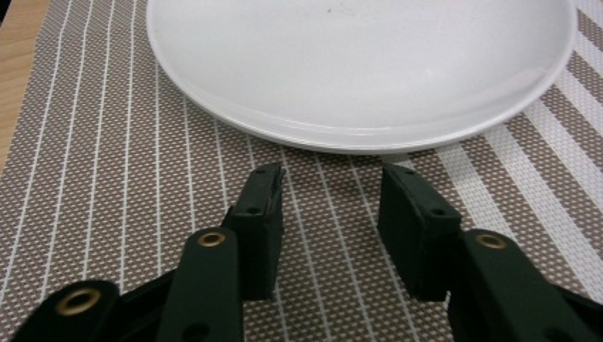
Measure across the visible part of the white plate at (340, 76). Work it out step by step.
Actual size ≈ 15.0 cm
Edge pixels: (169, 76), (555, 76)
Size in pixels = 555 − 169 = 386 px
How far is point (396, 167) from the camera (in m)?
0.105
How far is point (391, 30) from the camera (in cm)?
15.5
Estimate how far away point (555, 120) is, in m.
0.131
